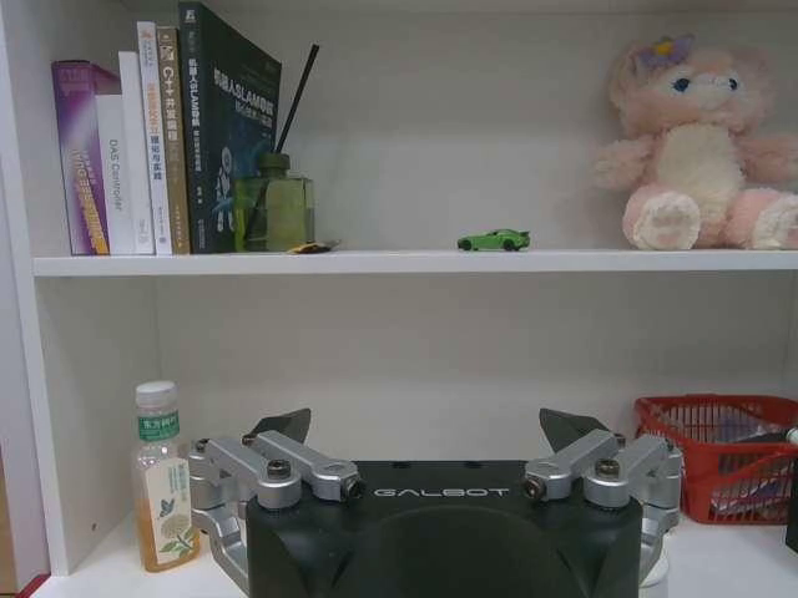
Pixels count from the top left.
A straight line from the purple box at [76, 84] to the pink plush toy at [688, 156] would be 69 cm long.
